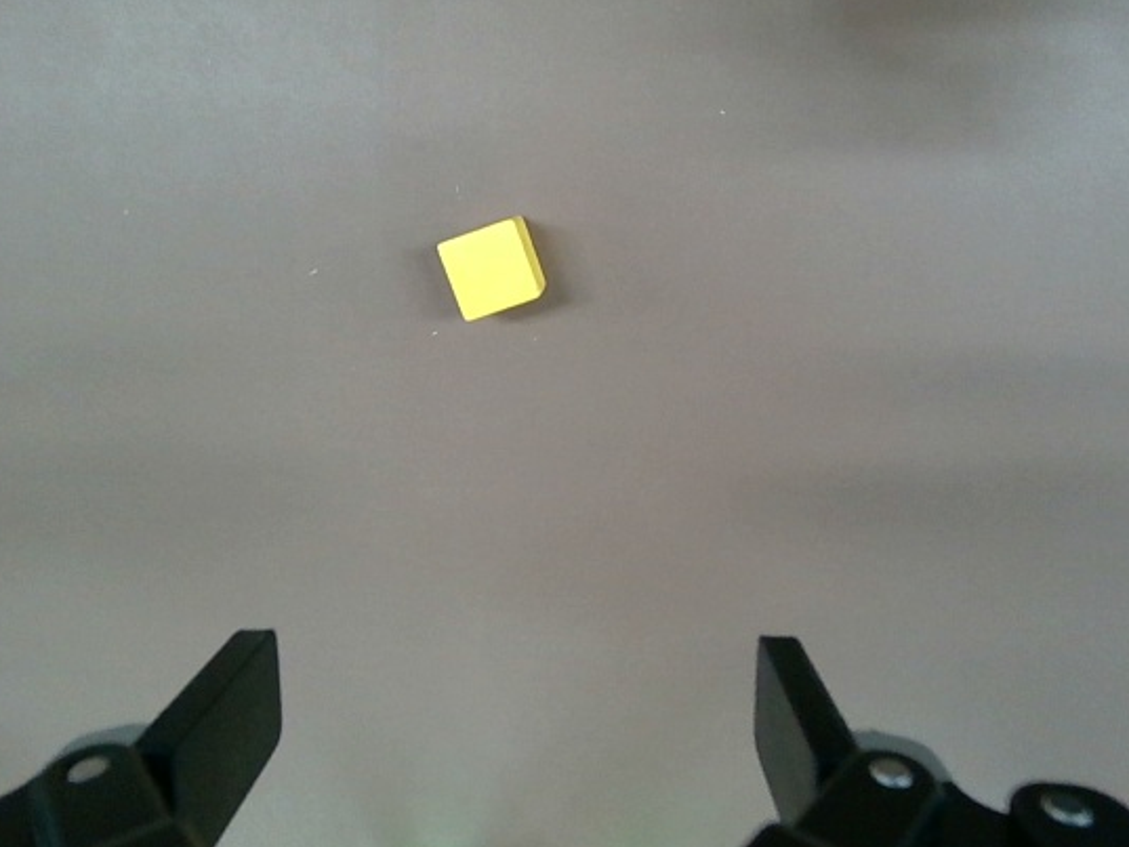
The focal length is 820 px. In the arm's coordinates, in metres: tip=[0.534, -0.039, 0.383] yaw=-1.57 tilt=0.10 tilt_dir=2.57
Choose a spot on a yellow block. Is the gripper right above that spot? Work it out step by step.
Yellow block: pixel (493, 263)
Going straight down, the gripper lands at: (588, 336)
Error right in the picture ≈ -0.055 m
Error up in the picture ≈ 0.052 m
Picture right, in the arm's axes = (cos(yaw), sin(yaw)) = (cos(-1.57), sin(-1.57)) = (0.001, -1.000)
Picture up, in the arm's axes = (-sin(yaw), cos(yaw)) = (1.000, 0.001)
Move = error right × picture right + error up × picture up = -0.055 × (0.001, -1.000) + 0.052 × (1.000, 0.001) = (0.052, 0.055) m
New position = tip + move = (0.534, -0.039) + (0.052, 0.055) = (0.586, 0.016) m
Distance to move = √(0.052² + 0.055²) = 0.076 m
Lined up (within 0.02 m)? 0.076 ≥ 0.02, so no
